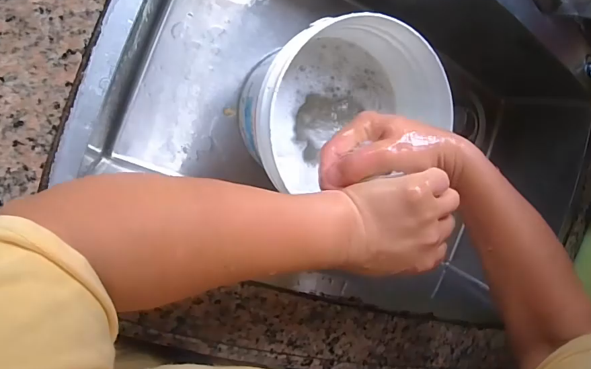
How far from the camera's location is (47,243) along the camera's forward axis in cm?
14.5

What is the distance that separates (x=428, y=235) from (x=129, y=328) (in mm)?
270

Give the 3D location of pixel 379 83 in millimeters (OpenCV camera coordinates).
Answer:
(111, -127, 513)

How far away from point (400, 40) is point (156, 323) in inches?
15.13

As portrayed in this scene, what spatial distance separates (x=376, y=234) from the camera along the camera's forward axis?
29.5cm

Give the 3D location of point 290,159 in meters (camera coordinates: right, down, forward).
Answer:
(-0.006, -0.029, 0.491)

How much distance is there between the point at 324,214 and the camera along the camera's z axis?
0.912 ft

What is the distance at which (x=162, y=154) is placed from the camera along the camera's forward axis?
0.511m

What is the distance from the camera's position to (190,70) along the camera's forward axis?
504 mm

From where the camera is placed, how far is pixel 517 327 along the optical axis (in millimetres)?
291

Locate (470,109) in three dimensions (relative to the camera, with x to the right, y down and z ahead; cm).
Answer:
(32.8, -13.1, 71.1)

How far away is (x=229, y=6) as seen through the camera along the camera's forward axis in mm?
515

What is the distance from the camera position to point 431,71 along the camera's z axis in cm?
43.1

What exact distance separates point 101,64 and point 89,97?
0.028 meters

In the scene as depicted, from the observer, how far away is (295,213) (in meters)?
0.258
